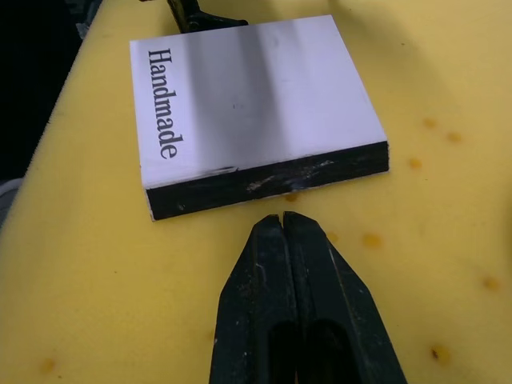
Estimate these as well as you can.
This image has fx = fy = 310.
the black striking strip located at column 235, row 187 long side - 9 centimetres
